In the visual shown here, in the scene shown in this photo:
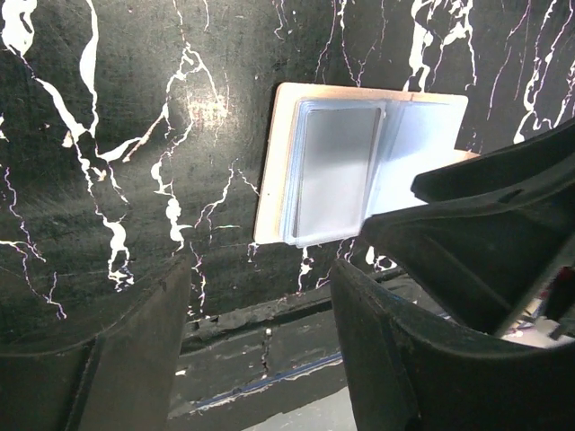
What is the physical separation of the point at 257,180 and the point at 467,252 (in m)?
0.12

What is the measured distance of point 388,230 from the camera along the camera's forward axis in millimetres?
195

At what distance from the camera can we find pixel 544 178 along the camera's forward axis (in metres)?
0.15

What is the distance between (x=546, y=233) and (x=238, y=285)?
18.6cm

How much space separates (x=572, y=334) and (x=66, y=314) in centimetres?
25.1

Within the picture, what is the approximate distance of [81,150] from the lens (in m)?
0.18

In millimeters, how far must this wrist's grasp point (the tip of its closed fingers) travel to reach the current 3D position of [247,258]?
118

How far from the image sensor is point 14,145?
16.8 cm

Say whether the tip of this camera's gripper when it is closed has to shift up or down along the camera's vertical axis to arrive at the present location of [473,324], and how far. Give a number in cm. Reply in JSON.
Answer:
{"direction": "down", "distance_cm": 2.9}

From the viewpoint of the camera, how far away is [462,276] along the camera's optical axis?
177 mm

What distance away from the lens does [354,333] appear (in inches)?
4.31

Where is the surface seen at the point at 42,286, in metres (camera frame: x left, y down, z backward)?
(0.135, 0.039, -0.204)

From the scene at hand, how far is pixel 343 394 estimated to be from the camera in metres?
0.41

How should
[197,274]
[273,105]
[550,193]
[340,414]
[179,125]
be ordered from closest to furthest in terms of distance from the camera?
[550,193] → [179,125] → [273,105] → [197,274] → [340,414]

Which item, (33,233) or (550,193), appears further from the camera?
(33,233)

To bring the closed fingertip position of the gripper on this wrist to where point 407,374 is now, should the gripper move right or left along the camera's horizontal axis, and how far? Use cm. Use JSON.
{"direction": "right", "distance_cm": 3.3}

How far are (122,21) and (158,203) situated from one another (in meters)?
0.09

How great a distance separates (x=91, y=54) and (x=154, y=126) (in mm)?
42

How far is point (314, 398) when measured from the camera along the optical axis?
39.0cm

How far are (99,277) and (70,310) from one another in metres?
0.03

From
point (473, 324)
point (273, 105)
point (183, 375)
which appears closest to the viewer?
point (473, 324)

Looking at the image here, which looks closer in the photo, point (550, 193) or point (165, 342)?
point (165, 342)

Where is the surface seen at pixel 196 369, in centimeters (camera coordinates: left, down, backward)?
(7.1, 12.0, -29.6)

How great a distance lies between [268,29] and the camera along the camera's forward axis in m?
0.20

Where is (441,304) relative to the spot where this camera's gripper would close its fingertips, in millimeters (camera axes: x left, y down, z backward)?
(-83, 23, -36)

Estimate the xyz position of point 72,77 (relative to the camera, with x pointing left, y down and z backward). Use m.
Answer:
(0.096, -0.062, -0.167)

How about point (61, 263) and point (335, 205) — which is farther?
point (335, 205)
